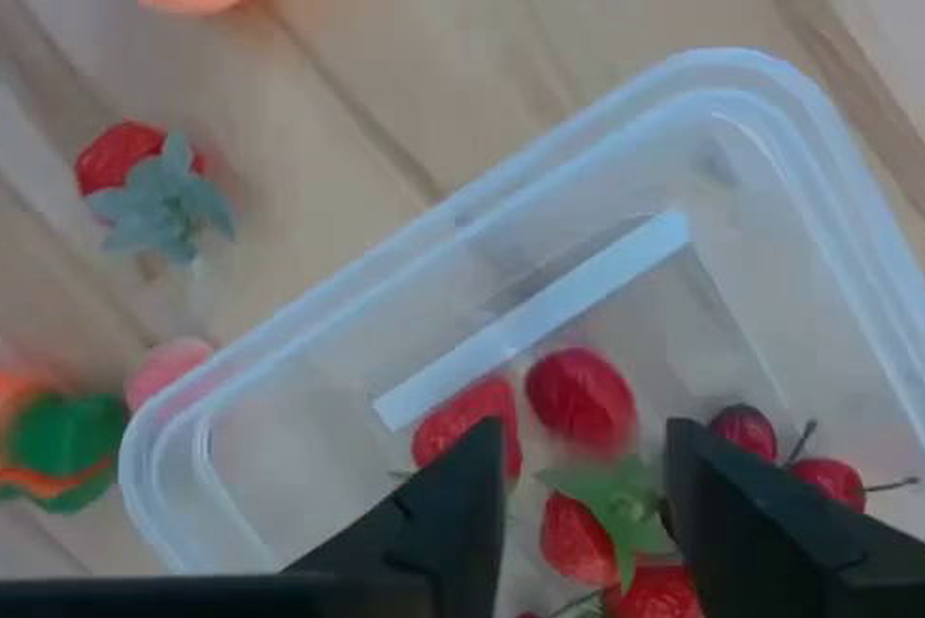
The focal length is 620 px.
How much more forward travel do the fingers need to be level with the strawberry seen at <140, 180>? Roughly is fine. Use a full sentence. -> The along-axis distance from the fingertips to the strawberry seen at <140, 180> works out to 9 centimeters.
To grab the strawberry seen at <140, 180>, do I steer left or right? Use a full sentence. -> Horizontally, the strawberry seen at <140, 180> is offset from the gripper to the left.
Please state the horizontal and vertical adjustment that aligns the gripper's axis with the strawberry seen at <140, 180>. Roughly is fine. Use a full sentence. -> To center the strawberry seen at <140, 180> on the tool axis, the gripper moves 13 centimeters left and 4 centimeters up.
